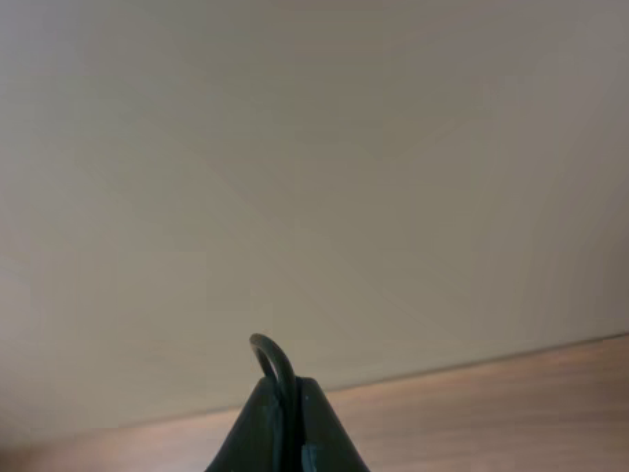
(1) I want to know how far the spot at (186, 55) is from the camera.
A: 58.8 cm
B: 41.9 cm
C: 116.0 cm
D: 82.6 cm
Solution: B
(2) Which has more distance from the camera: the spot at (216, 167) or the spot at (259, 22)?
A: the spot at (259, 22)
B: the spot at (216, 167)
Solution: B
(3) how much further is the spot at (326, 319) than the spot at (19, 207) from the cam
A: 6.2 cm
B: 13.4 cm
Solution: B
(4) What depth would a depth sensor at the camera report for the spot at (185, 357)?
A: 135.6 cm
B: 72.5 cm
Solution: B
